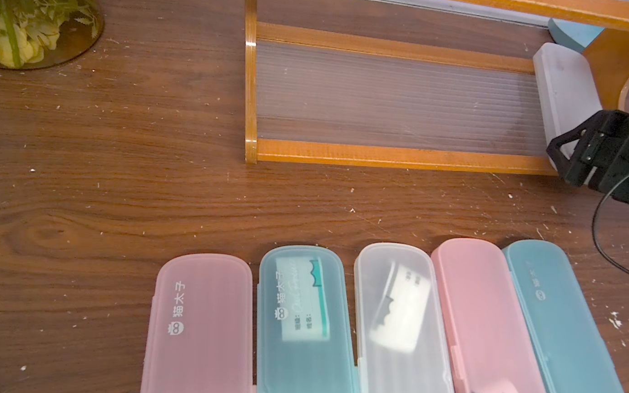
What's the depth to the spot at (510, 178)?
From the viewpoint of this photo, the spot at (510, 178) is 38.9 centimetres away.
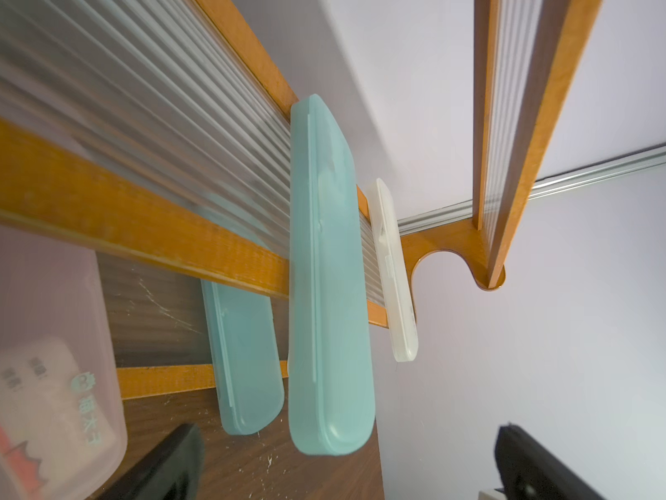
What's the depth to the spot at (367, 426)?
From the viewpoint of this photo, the spot at (367, 426) is 15.2 centimetres away.
